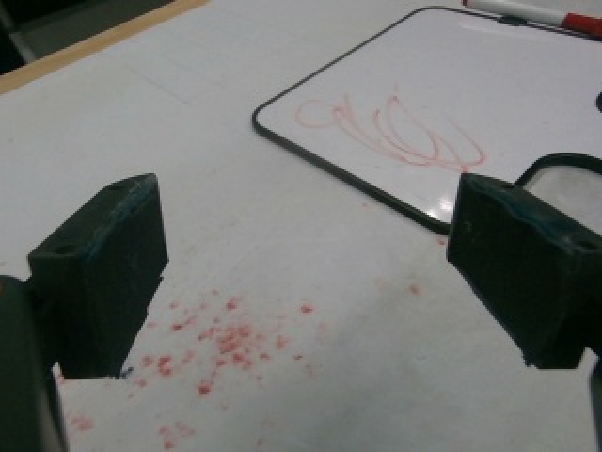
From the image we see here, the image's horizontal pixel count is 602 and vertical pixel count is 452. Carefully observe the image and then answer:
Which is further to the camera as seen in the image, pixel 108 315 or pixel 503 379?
pixel 503 379

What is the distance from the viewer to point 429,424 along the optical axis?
0.138m

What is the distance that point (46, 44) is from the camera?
140.9 centimetres

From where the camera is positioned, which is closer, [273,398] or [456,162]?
[273,398]

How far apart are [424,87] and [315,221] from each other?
0.129 meters

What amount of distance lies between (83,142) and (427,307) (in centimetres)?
24.7

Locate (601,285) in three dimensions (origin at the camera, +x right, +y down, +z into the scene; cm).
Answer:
(5.4, 1.1, 7.5)

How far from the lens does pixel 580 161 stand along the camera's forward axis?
207 mm

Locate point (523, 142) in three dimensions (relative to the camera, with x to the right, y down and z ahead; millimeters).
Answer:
(118, -45, 221)

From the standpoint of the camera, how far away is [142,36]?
0.387 meters

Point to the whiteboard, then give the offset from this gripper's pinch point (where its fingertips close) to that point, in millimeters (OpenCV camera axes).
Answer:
[454, 85], offset (97, -85, 155)

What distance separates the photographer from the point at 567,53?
273 millimetres

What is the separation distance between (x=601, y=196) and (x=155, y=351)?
21.3 cm

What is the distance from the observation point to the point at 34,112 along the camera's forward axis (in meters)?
0.312

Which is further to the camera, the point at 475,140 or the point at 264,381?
the point at 475,140

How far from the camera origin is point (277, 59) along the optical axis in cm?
32.2

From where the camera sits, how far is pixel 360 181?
21.5 cm

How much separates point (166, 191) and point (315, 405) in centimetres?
14.5
